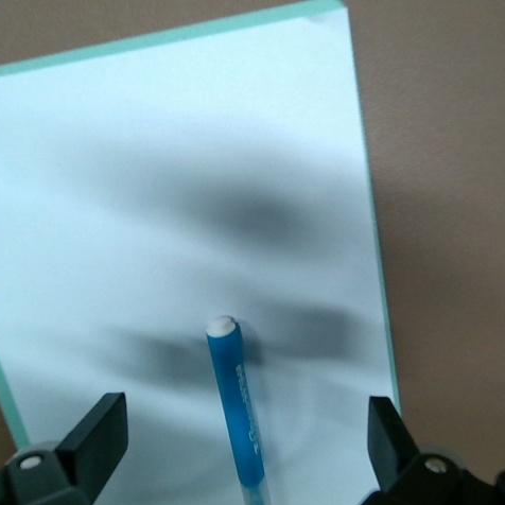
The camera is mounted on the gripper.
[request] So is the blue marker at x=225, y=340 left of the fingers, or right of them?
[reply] Left.
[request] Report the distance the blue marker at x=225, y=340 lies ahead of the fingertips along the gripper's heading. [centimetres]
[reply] 4.5 cm.
